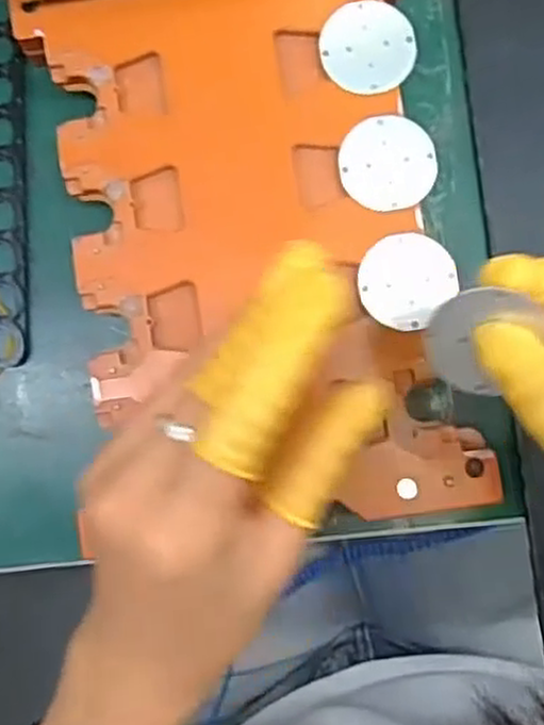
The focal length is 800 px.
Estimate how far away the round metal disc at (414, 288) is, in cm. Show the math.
Endpoints: (356, 281), (459, 281)
Real size ≈ 4.2 cm
Size in pixels = 459 - 356 = 103 px
Depth = focal length * real size / size in pixels = 800 * 4.2 / 103 = 32.6 cm
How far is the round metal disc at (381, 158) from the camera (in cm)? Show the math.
Endpoints: (337, 164), (438, 164)
Real size ≈ 4.2 cm
Size in pixels = 438 - 337 = 101 px
Depth = focal length * real size / size in pixels = 800 * 4.2 / 101 = 33.3 cm
